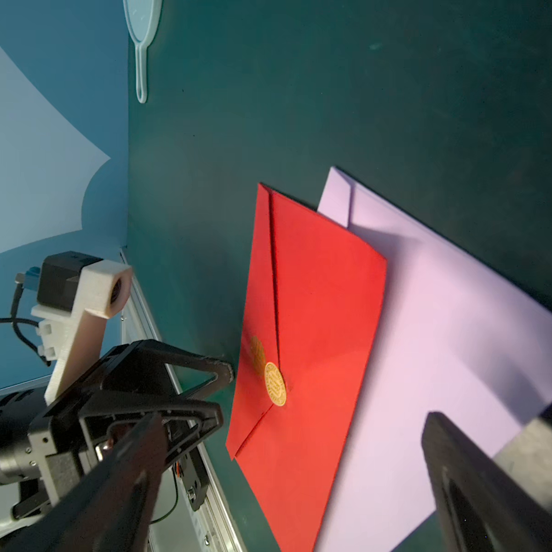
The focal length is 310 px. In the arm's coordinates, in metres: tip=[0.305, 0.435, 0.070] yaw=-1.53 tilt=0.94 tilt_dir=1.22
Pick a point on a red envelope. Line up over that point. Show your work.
Red envelope: at (315, 288)
Going straight down, the gripper lands at: (396, 373)
Gap right in the image ~ -0.049 m
Gap up in the image ~ 0.025 m
Image right, in the arm's axes = (cos(yaw), sin(yaw)) = (cos(-1.53), sin(-1.53)) = (0.041, -0.999)
Image up, in the arm's axes = (-sin(yaw), cos(yaw)) = (0.999, 0.041)
Move = gap right * image right + gap up * image up = -0.049 * (0.041, -0.999) + 0.025 * (0.999, 0.041) = (0.023, 0.050) m
Target = tip + move = (0.305, 0.435) + (0.023, 0.050) = (0.328, 0.485) m
Distance to move = sqrt(0.023**2 + 0.050**2) = 0.055 m
Lined up before moving (within 0.02 m)? 0.055 >= 0.02, so no
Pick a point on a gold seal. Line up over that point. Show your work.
Gold seal: at (275, 384)
Going straight down, the gripper lands at: (396, 373)
Gap right in the image ~ -0.087 m
Gap up in the image ~ -0.043 m
Image right, in the arm's axes = (cos(yaw), sin(yaw)) = (cos(-1.53), sin(-1.53)) = (0.041, -0.999)
Image up, in the arm's axes = (-sin(yaw), cos(yaw)) = (0.999, 0.041)
Move = gap right * image right + gap up * image up = -0.087 * (0.041, -0.999) + (-0.043) * (0.999, 0.041) = (-0.047, 0.085) m
Target = tip + move = (0.305, 0.435) + (-0.047, 0.085) = (0.258, 0.520) m
Distance to move = sqrt((-0.047)**2 + 0.085**2) = 0.097 m
Lined up before moving (within 0.02 m)? 0.097 >= 0.02, so no
